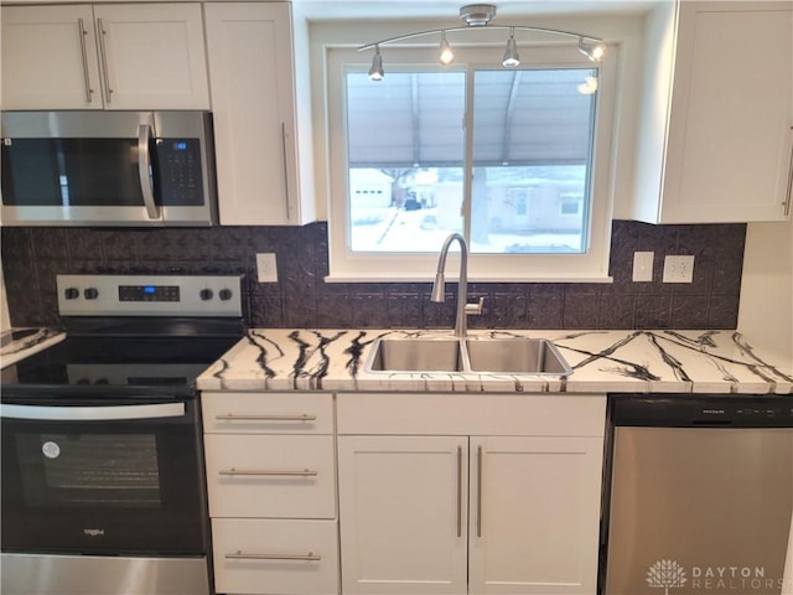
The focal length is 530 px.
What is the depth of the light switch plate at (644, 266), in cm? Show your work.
Opposite edges: (643, 251), (643, 282)
Real span: about 12.3 cm
Apparent span = 282 - 251 = 31 px
Depth = focal length * real span / apparent span = 530 * 12.3 / 31 = 210.3 cm
